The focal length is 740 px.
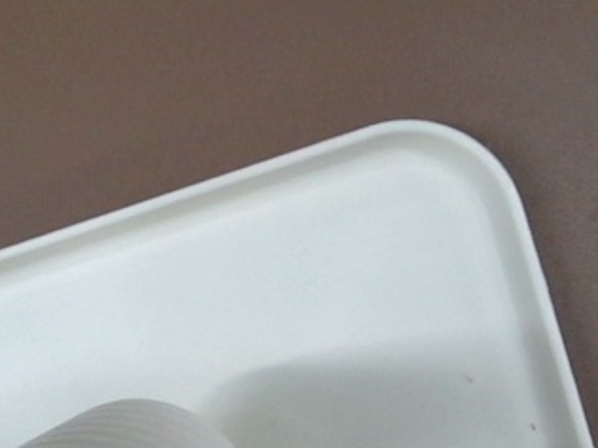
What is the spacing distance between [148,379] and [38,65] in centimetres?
11.2

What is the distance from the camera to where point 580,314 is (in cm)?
20.7

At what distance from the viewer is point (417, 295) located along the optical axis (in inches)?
8.38

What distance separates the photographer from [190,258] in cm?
22.9

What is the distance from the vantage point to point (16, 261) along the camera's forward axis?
235mm

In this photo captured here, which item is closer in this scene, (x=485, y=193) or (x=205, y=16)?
(x=485, y=193)

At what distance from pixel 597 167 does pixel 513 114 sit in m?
0.028

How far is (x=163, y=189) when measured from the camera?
0.237m

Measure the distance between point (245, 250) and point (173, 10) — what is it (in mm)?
82

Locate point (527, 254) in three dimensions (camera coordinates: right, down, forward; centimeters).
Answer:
(6.3, 0.9, 20.3)

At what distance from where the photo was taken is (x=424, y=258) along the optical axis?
0.214 meters

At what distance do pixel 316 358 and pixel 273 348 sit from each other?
14 mm

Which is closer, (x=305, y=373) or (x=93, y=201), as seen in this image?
(x=305, y=373)

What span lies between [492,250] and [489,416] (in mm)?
48

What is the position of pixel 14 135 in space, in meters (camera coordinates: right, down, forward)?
(-0.096, -0.030, 0.250)

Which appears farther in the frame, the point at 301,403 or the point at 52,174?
the point at 52,174

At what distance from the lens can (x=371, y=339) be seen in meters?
0.214

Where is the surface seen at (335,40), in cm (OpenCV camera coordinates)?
(1.1, -5.6, 23.2)

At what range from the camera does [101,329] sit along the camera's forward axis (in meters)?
0.232

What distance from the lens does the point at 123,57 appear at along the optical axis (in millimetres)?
245

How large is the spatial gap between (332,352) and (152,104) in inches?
3.89
